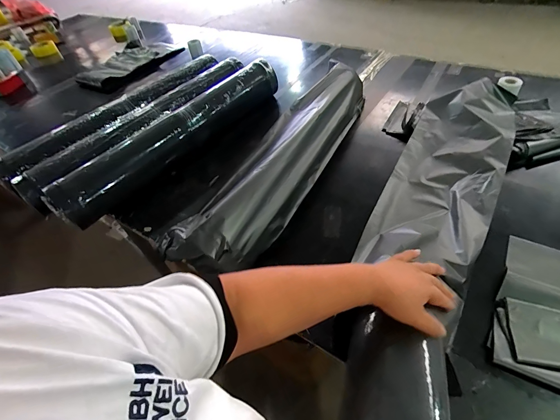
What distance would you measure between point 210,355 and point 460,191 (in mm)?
721

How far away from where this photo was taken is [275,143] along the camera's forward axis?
0.778 metres

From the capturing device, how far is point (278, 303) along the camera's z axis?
36.8cm

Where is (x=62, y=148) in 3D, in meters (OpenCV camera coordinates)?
(-0.591, -0.168, 0.824)

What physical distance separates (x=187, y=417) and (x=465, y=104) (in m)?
1.088

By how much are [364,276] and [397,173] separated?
0.517 metres

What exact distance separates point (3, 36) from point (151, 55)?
60.0 cm

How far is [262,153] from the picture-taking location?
75.8 cm

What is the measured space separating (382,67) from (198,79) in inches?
30.34

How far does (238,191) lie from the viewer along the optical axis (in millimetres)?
660

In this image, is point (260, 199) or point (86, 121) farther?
point (86, 121)

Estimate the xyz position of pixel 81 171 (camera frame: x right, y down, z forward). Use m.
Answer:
(-0.479, -0.093, 0.731)

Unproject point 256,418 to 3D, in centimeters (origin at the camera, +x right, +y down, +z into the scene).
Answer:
(-2.1, 19.1, 27.8)

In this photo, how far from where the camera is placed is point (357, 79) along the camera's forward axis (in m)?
1.010

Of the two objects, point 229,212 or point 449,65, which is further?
point 449,65

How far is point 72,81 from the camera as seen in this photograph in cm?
116.0

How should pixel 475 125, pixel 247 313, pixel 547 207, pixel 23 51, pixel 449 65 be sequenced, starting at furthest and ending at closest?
1. pixel 23 51
2. pixel 449 65
3. pixel 475 125
4. pixel 547 207
5. pixel 247 313

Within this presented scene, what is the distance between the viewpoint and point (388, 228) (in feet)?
2.316

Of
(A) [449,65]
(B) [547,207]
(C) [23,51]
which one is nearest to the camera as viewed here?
(B) [547,207]

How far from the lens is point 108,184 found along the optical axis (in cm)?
77.2

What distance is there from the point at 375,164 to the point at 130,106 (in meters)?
0.777

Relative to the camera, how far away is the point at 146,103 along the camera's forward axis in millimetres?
968

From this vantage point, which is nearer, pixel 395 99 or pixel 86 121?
pixel 86 121
